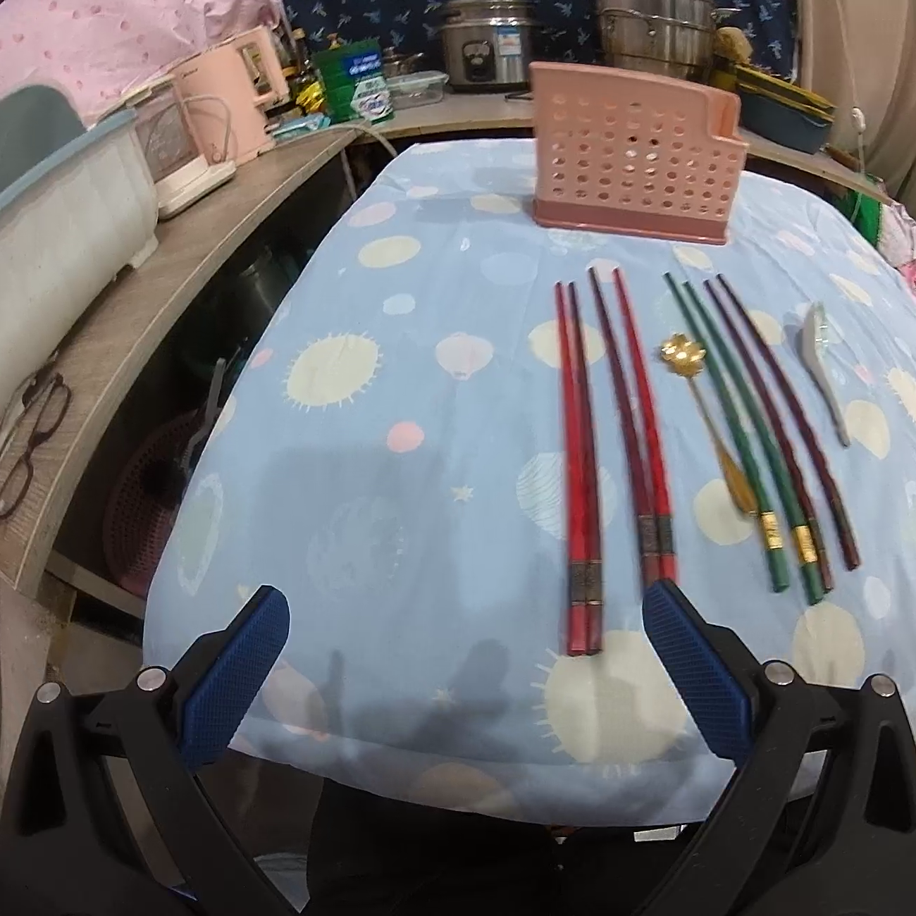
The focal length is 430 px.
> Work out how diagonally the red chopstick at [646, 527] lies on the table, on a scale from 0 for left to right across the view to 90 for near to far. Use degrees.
87°
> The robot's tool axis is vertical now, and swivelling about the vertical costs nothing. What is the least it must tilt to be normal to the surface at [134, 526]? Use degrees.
77°
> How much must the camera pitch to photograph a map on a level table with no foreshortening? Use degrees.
33°
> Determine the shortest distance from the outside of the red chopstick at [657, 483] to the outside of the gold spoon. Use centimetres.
1.2 cm
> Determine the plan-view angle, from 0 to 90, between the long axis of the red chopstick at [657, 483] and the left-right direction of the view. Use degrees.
83°
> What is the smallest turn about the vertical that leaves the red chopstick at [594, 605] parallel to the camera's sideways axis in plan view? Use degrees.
87°
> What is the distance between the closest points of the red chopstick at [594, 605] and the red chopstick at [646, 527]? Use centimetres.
1.6 cm
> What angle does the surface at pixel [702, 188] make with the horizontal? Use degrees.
88°
